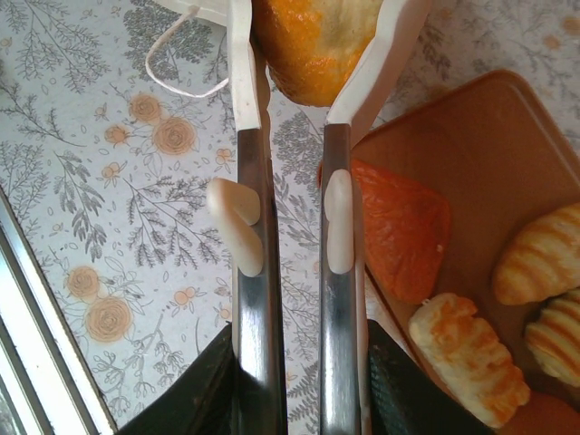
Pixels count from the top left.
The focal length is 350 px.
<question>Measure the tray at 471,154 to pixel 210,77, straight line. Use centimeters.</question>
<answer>28.5 centimeters.</answer>
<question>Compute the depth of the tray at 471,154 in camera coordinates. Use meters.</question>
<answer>0.371 meters.</answer>
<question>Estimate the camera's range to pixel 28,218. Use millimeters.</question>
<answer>320 millimeters.</answer>
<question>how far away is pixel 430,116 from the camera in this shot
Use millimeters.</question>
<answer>374 millimeters.</answer>
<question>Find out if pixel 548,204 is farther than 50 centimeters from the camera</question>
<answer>No.</answer>
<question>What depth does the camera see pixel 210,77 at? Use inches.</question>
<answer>14.2 inches.</answer>
